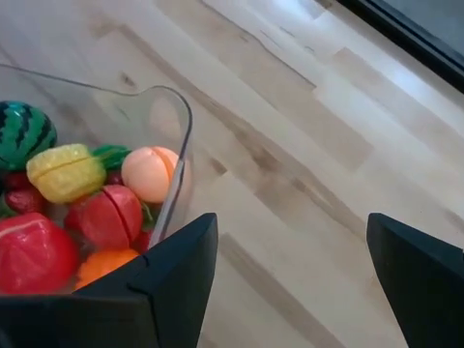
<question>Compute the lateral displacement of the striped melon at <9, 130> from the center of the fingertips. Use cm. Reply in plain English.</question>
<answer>Taken left-right from the claw, the striped melon at <9, 130> is located 22.0 cm left.</answer>
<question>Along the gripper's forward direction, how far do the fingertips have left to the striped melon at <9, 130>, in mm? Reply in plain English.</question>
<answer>The fingertips would draw even with the striped melon at <9, 130> after a forward move of 150 mm.</answer>
